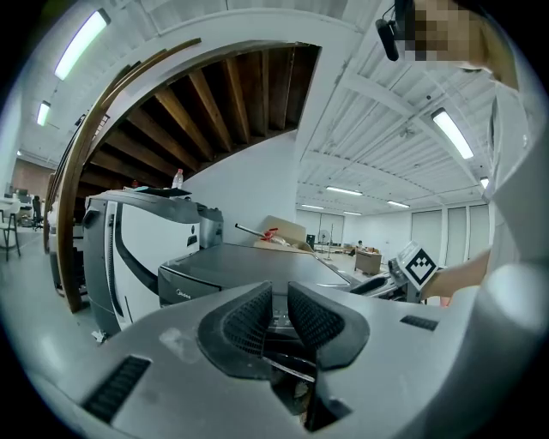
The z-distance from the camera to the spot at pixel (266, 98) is 1.0 m.
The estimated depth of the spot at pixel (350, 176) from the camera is 3.0 m.
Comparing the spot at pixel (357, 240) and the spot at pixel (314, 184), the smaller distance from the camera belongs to the spot at pixel (314, 184).
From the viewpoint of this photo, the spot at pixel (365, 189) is 3.4 m away.
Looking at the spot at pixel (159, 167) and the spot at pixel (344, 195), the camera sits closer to the spot at pixel (159, 167).
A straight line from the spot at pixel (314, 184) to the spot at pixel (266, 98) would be 3.1 m long.
